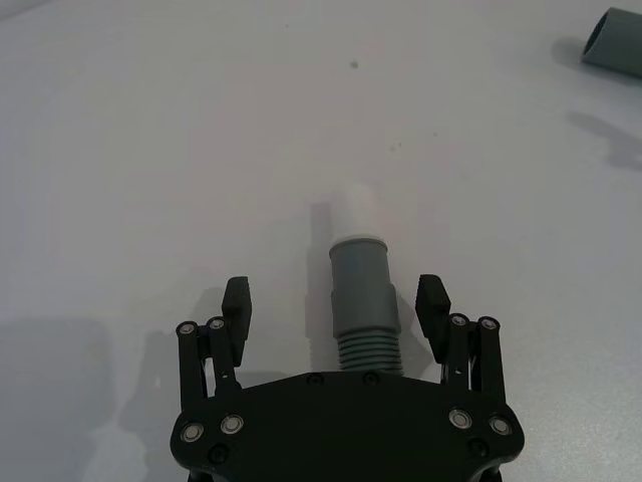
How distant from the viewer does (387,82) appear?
0.808ft

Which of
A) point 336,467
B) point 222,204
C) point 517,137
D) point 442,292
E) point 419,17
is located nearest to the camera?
point 336,467

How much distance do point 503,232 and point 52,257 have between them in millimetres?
219

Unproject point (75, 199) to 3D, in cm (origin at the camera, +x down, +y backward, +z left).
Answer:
(-2.1, -19.4, 12.1)

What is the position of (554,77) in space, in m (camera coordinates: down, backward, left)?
(-0.109, -0.259, -0.155)

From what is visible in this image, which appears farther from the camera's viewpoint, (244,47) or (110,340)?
(244,47)

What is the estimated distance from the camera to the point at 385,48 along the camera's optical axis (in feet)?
0.854

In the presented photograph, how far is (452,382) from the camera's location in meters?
0.122

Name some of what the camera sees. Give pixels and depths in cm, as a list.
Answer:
- grey collar [358, 285]: 15.8 cm

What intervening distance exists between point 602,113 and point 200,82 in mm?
248

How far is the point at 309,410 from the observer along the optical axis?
10.0 centimetres

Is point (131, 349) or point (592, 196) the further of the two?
point (592, 196)

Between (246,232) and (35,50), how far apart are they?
0.179m

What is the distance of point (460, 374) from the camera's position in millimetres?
125

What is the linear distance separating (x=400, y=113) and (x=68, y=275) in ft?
0.639

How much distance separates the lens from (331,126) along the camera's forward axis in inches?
8.93

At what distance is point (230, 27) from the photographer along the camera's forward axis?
0.257m

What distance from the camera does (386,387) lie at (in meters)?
0.107
